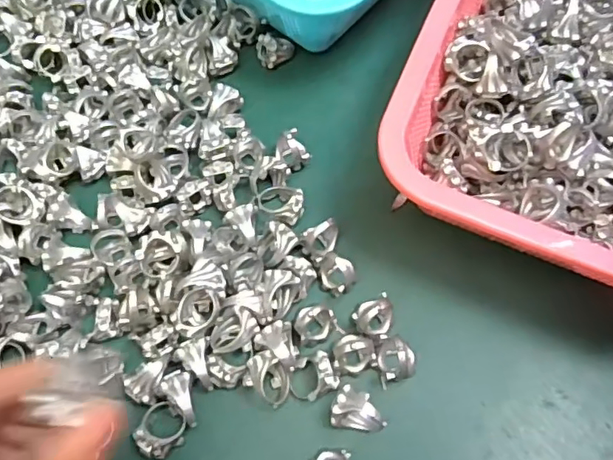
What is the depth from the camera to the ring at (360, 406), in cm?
27.2
